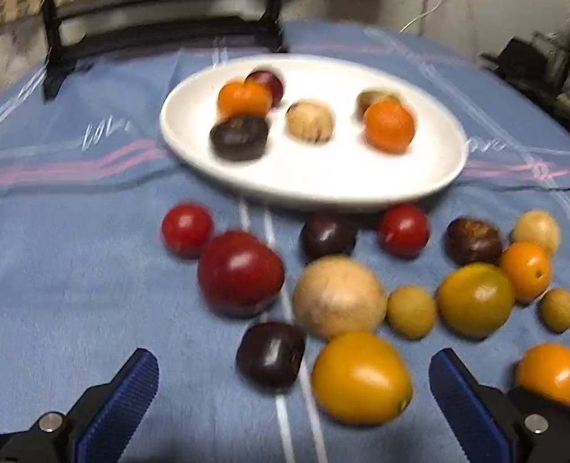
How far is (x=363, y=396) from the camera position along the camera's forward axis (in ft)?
0.37

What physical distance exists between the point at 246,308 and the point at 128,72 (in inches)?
15.58

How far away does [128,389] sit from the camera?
8.4 centimetres

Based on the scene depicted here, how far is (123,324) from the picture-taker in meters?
0.16

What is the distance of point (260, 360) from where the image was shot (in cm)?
13.1

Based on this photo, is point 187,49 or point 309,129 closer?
point 309,129

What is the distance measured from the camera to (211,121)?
0.946 ft

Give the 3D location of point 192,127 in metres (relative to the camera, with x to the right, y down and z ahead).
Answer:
(-0.077, -0.087, 0.270)

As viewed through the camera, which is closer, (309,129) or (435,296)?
(435,296)

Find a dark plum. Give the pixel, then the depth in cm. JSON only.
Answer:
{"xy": [271, 353], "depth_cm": 13.2}

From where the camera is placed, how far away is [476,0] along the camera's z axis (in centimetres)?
99.4

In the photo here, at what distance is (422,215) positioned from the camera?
19.7 centimetres

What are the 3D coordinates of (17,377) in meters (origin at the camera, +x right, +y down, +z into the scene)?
(-0.138, 0.071, 0.125)

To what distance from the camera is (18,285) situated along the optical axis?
0.16m

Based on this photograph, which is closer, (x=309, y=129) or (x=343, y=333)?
(x=343, y=333)

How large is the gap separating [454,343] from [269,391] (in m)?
0.10

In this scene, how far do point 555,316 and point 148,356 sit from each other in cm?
22.0

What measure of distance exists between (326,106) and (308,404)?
0.22m

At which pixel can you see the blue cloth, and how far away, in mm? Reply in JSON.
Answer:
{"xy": [12, 302], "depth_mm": 155}

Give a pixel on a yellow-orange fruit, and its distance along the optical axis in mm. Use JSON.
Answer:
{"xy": [361, 377], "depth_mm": 115}
